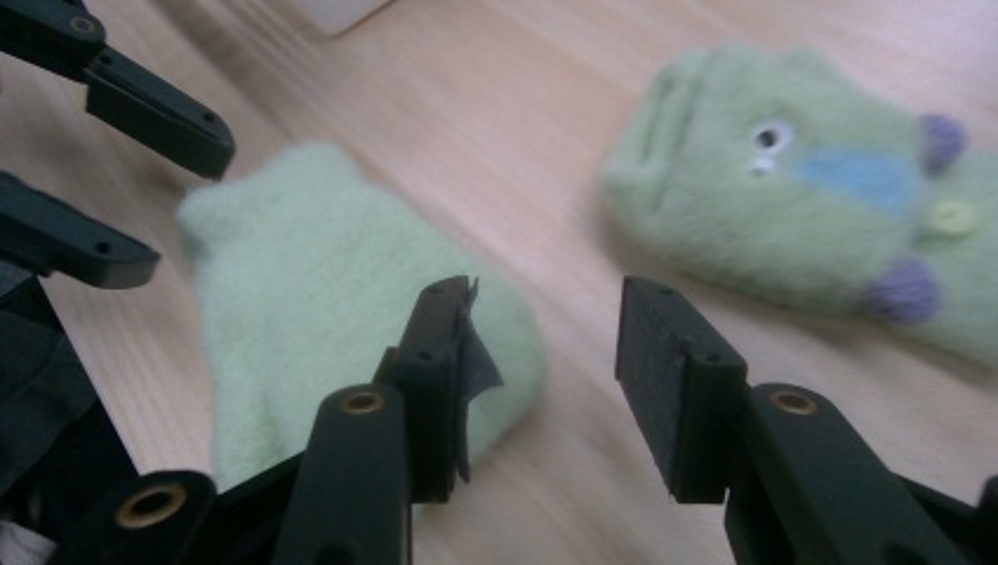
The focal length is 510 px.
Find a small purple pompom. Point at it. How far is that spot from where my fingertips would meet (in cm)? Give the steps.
Where the fingertips would meet: at (538, 321), depth ≈ 11.2 cm
Small purple pompom: at (945, 133), depth ≈ 13.0 cm
Ahead = object depth - fingertip depth = 13.0 - 11.2 = 1.8 cm
Right of the fingertips ≈ 10.6 cm
Down from the fingertips ≈ -4.7 cm
Distance = √(ahead² + right² + down²) = √(1.8² + 10.6² + (-4.7)²) = 11.7 cm
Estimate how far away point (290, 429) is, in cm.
10.3
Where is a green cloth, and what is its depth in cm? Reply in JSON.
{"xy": [316, 257], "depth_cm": 13.7}
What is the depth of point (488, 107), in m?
0.178
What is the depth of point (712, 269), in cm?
13.0
